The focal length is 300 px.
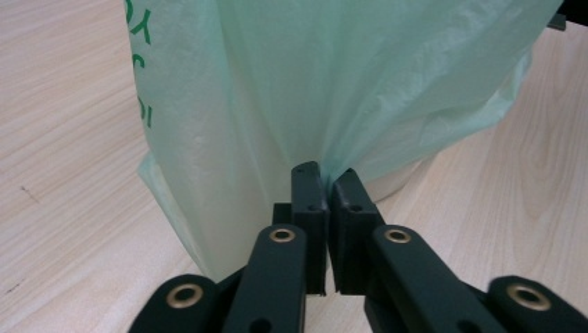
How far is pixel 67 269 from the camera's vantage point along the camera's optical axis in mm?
151

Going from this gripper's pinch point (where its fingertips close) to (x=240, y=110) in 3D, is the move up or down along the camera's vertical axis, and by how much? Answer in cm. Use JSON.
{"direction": "up", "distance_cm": 2.9}

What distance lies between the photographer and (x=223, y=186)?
108mm

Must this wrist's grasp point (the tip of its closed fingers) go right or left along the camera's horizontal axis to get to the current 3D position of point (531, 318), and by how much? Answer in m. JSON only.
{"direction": "right", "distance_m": 0.029}

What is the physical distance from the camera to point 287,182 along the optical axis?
12.4 cm

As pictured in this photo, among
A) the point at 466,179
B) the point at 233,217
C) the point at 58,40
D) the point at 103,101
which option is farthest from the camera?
the point at 58,40

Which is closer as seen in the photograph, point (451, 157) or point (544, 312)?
point (544, 312)

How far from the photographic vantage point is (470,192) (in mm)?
200

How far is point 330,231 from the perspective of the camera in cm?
8.7

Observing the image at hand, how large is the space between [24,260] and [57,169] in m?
0.059

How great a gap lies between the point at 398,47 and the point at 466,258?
0.453 feet

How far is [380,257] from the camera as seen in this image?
66 mm

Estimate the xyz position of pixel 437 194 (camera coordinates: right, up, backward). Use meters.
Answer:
(0.095, -0.019, -0.197)

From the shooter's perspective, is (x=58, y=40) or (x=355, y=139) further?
(x=58, y=40)

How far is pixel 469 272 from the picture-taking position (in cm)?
16.5

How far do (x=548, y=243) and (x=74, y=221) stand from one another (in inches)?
10.95

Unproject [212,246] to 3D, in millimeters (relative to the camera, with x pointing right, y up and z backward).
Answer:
(-34, -34, -128)

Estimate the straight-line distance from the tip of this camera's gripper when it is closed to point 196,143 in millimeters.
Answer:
50

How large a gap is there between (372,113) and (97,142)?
19.4 centimetres

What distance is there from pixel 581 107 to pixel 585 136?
43 mm

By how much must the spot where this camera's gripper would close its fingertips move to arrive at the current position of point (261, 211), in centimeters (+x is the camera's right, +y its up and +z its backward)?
(-2.4, -1.3, -1.5)

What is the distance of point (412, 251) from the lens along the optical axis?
0.065m

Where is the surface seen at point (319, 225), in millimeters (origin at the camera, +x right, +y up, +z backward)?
(7, -16, -79)

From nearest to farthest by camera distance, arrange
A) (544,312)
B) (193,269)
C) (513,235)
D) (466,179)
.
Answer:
1. (544,312)
2. (193,269)
3. (513,235)
4. (466,179)

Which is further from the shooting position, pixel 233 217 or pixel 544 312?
pixel 233 217

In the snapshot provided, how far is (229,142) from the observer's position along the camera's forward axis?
0.378ft
